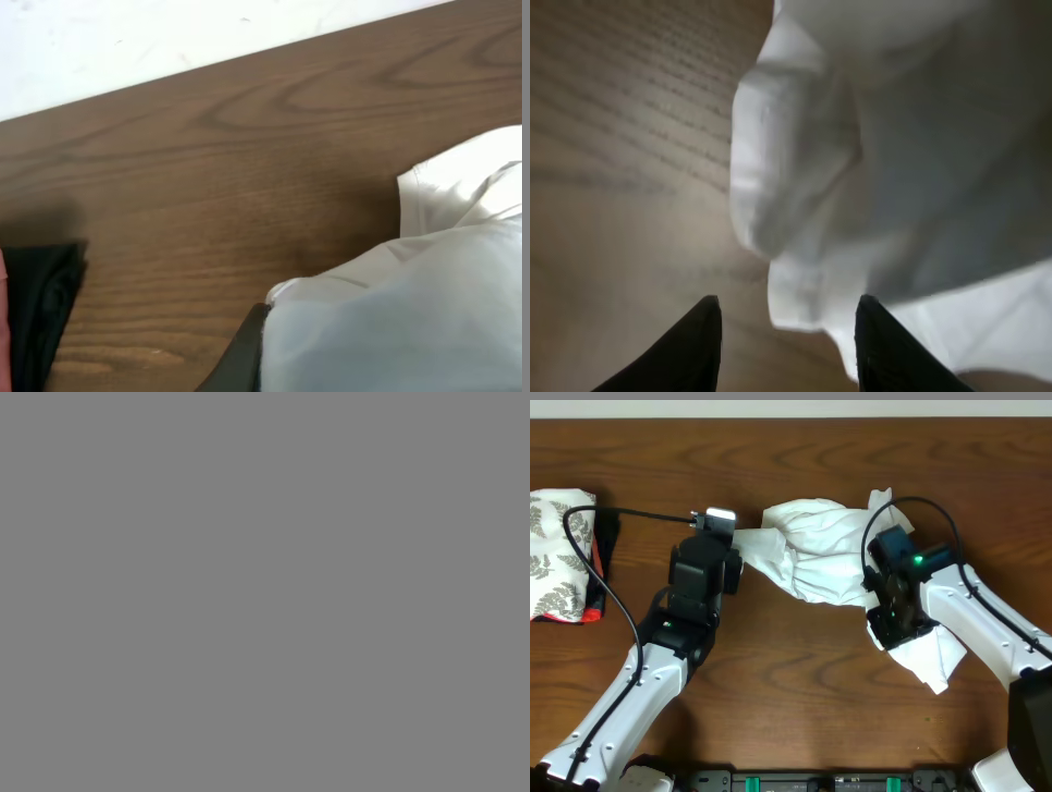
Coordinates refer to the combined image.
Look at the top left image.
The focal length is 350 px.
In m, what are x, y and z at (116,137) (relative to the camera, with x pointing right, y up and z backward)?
(-0.170, 0.069, -0.424)

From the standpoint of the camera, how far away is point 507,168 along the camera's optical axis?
10.10 inches

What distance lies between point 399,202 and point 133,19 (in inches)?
13.74

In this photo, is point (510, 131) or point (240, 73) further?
point (240, 73)

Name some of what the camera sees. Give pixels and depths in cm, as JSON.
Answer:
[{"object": "dark garments", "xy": [43, 294], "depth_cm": 29.4}]

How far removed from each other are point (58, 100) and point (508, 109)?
20.99 inches

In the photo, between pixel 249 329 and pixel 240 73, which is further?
pixel 240 73

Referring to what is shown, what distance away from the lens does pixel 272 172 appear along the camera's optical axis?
33.4 centimetres

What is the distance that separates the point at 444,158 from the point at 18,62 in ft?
1.620

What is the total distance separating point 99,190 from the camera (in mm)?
382

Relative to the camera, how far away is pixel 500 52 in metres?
0.338

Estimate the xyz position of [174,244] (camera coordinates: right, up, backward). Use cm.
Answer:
(-7.7, -4.4, -32.0)

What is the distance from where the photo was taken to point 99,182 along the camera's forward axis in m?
0.390

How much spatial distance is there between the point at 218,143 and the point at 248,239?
0.121 meters

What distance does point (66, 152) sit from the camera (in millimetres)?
434

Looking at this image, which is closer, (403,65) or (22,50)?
(403,65)

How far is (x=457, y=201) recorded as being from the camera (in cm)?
25.7

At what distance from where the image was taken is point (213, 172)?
354mm
